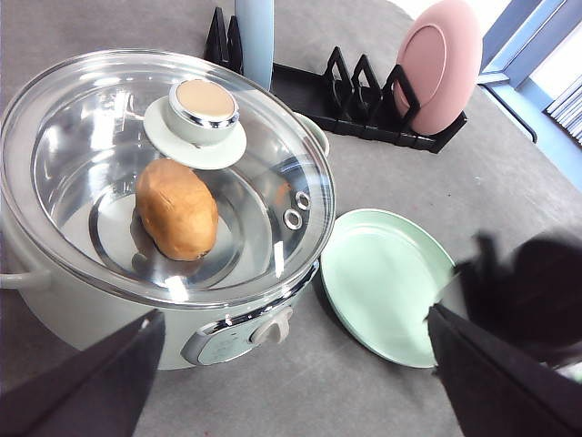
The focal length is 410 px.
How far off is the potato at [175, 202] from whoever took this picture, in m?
0.332 m
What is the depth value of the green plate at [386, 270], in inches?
20.6 in
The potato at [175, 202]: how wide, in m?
0.061 m
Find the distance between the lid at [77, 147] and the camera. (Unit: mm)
339 mm
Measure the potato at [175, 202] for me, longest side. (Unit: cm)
8.7 cm
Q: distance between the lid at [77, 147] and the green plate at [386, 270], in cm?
36.5 cm
